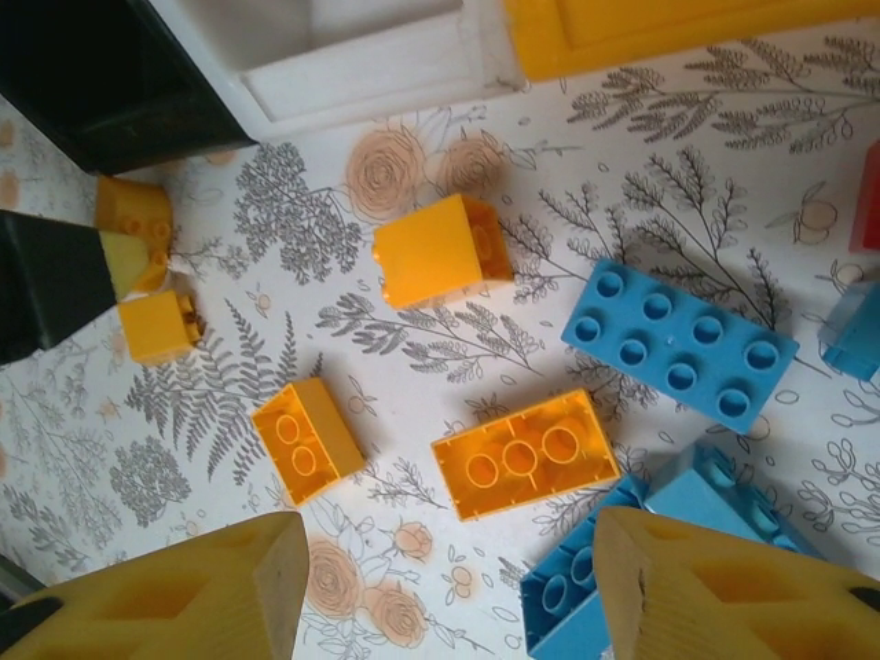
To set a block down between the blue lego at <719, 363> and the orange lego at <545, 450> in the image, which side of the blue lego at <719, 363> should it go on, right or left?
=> left
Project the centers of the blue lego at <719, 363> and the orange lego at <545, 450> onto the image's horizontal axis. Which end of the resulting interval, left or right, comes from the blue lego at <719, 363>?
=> right
